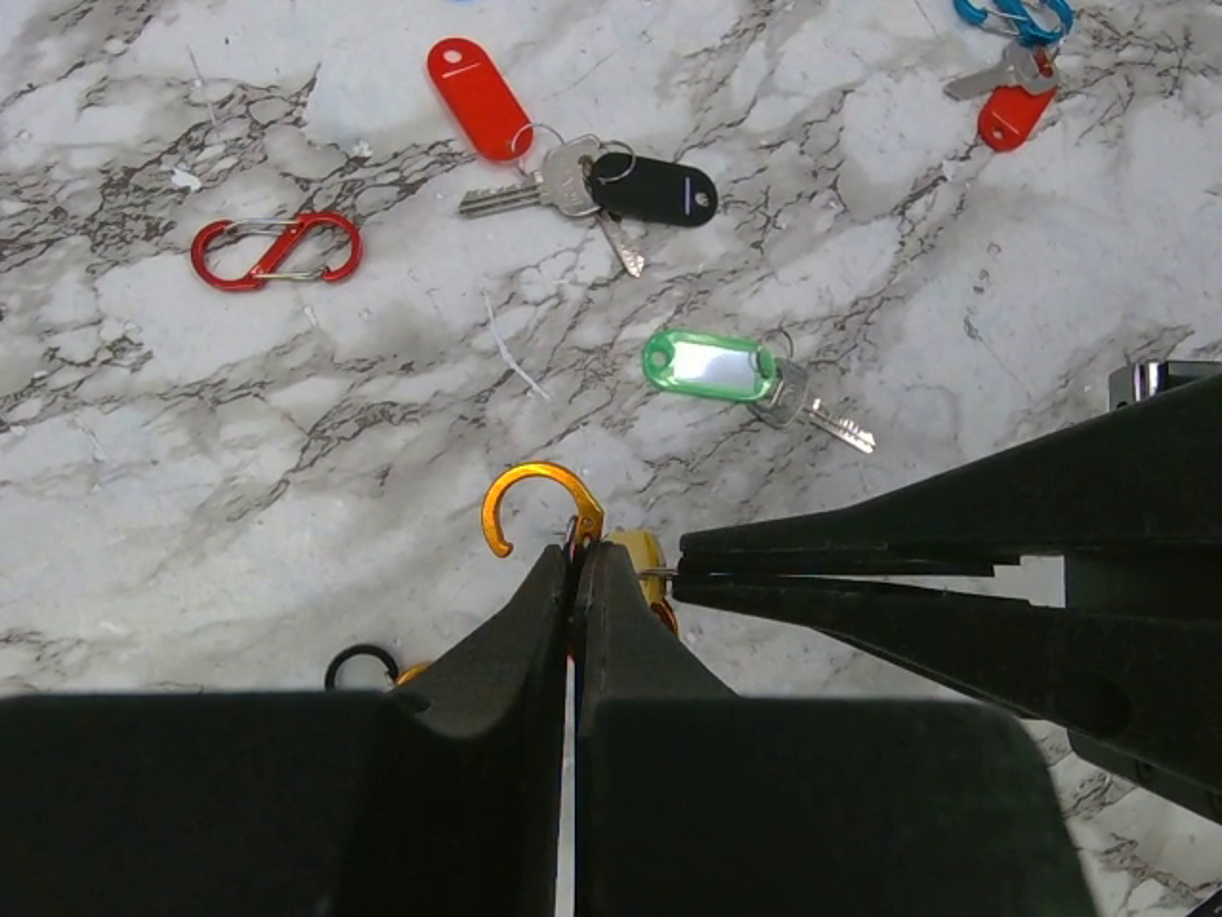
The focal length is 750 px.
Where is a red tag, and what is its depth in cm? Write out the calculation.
Location: (468, 81)
Edges: (442, 40), (517, 158)
Apparent span = √((517 - 442)² + (158 - 40)²) = 140 px
Actual span ≈ 4.9 cm
Distance = focal length · actual span / apparent span = 750 · 4.9 / 140 = 26.3 cm
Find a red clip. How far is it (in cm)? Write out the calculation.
Location: (291, 230)
Edges: (191, 259), (361, 245)
Apparent span = √((361 - 191)² + (259 - 245)²) = 171 px
Actual span ≈ 5.1 cm
Distance = focal length · actual span / apparent span = 750 · 5.1 / 171 = 22.4 cm
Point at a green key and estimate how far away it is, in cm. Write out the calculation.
Location: (684, 362)
Edges: (642, 355), (776, 376)
Apparent span = √((776 - 642)² + (376 - 355)²) = 136 px
Actual span ≈ 4.9 cm
Distance = focal length · actual span / apparent span = 750 · 4.9 / 136 = 27.0 cm
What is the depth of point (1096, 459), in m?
0.10
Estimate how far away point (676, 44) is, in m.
0.28
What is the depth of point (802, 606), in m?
0.13
